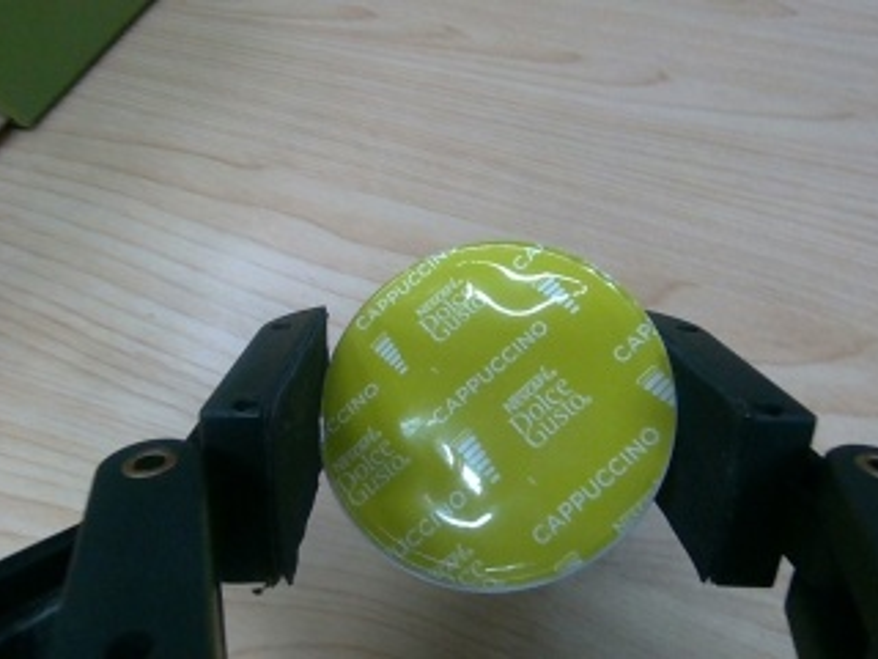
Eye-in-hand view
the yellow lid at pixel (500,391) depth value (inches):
3.2
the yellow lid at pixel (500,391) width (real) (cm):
4.9
